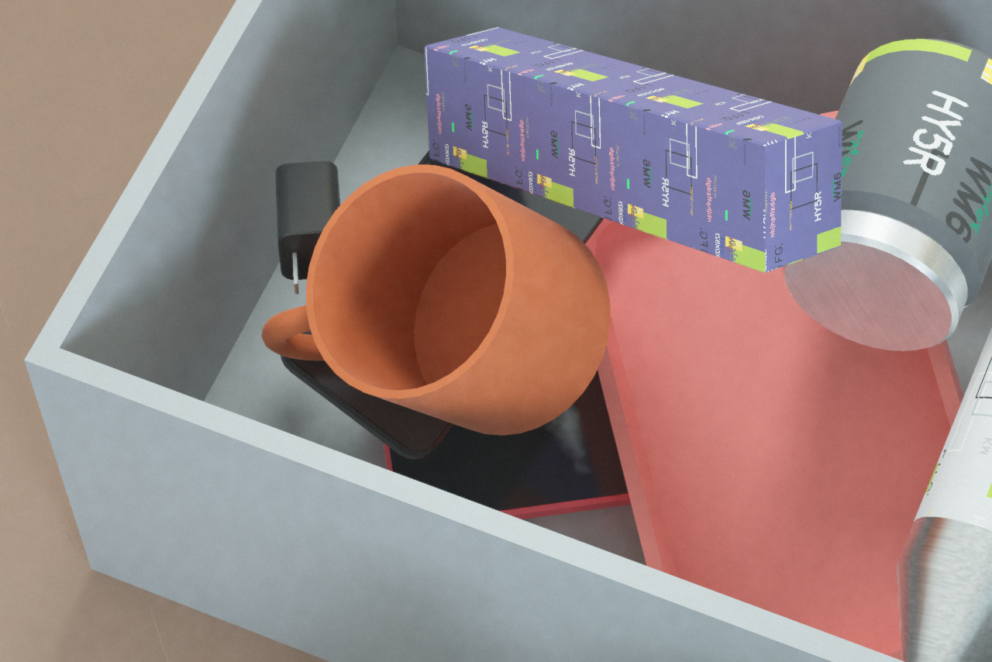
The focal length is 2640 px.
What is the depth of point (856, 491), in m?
1.05
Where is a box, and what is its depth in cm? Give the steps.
Pixel: (638, 146)
Edges: (612, 220), (653, 70)
Size in pixels = sqrt((653 - 612)^2 + (220 - 70)^2) = 156 px
True size ≈ 5.9 cm
Distance = focal length * true size / size in pixels = 2640 * 5.9 / 156 = 99.8 cm
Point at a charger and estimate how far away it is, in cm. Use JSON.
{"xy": [303, 212], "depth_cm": 102.6}
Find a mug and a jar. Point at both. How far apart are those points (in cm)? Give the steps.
Mug: at (442, 297), depth ≈ 102.9 cm
Jar: at (907, 199), depth ≈ 95.9 cm
Difference in the image plane ≈ 17.4 cm
Depth difference = 102.9 - 95.9 = 7.0 cm
Distance = sqrt(difference in the image plane^2 + depth difference^2) = sqrt(17.4^2 + 7.0^2) = 18.8 cm
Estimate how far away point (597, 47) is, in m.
1.16
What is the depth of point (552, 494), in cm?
108.7
